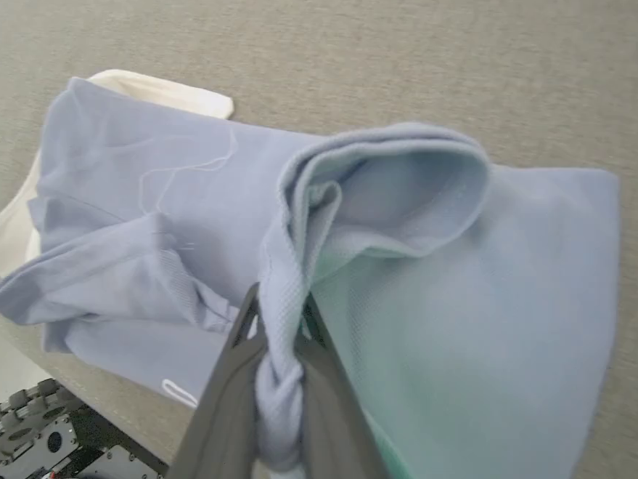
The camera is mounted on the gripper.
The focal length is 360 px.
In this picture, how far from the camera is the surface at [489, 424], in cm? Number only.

15.4

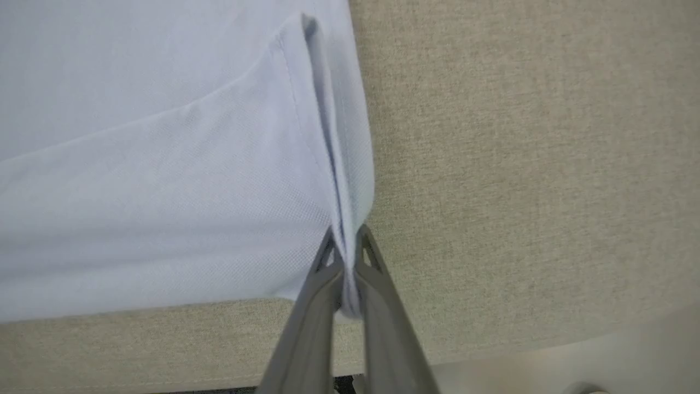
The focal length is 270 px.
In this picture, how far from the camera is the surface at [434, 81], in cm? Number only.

13.2

